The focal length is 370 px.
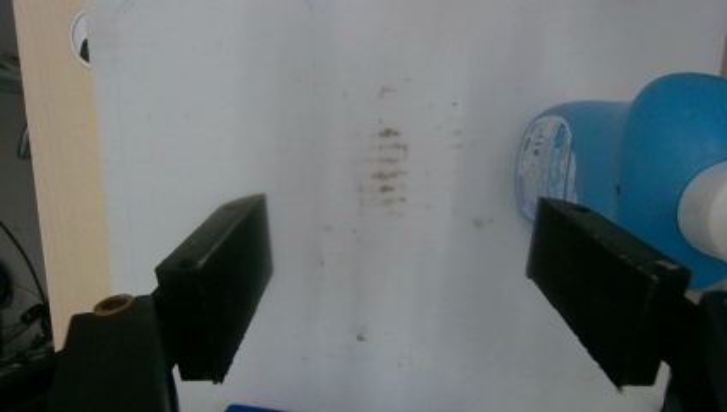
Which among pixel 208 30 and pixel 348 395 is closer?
pixel 208 30

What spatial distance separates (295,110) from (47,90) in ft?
0.84

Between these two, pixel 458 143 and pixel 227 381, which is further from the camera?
pixel 227 381

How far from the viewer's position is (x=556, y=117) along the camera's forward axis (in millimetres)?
232

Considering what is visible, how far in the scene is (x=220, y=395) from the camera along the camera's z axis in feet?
1.18

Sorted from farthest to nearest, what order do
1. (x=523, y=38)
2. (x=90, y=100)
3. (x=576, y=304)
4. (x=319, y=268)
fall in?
(x=90, y=100)
(x=319, y=268)
(x=523, y=38)
(x=576, y=304)

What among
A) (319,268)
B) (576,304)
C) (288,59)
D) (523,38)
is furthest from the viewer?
(319,268)

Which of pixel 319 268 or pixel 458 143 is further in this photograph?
pixel 319 268

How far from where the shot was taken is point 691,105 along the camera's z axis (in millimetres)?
130

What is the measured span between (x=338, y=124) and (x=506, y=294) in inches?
7.79

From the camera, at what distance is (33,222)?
1.15 metres

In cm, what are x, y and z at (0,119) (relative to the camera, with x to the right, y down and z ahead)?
(-108.6, -26.0, 110.8)

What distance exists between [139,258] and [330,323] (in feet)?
0.62

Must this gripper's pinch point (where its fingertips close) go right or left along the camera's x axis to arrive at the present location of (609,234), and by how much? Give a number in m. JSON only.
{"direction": "right", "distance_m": 0.044}

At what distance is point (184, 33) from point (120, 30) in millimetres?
59

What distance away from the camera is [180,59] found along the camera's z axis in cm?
31.5

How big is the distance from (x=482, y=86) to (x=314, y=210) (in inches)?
6.60

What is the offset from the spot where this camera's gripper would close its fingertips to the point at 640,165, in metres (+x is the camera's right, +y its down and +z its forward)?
(0.092, -0.022, 0.022)

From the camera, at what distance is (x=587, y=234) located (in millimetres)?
82

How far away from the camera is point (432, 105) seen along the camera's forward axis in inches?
11.57

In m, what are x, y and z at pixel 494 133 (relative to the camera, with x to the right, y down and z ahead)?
(0.102, -0.057, 0.291)

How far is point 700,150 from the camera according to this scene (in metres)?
0.12

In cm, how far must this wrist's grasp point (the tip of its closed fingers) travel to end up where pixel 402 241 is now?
20.2

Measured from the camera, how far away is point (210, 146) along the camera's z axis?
32.3 centimetres

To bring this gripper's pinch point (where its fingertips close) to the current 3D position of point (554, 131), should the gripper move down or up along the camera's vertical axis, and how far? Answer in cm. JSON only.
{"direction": "up", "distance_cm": 5.3}

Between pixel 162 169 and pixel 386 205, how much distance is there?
20.4cm

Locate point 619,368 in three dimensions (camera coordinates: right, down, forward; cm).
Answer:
(5.1, 3.2, 7.4)
